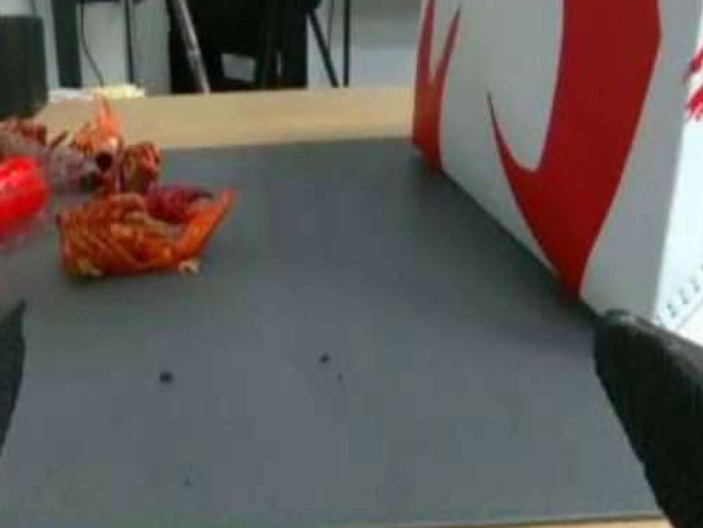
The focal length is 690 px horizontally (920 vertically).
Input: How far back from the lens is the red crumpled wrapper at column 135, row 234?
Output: 32.0 centimetres, roughly.
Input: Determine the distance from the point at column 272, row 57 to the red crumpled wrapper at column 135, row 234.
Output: Estimated: 202.5 centimetres.
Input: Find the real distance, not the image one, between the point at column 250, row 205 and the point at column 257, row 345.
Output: Around 15.3 centimetres.
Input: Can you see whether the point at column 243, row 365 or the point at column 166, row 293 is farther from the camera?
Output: The point at column 166, row 293 is deeper.
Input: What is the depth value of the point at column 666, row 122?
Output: 25.1 centimetres.
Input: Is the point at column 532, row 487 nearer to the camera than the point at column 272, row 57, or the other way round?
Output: That's the point at column 532, row 487.
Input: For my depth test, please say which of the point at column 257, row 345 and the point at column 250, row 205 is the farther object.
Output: That's the point at column 250, row 205.
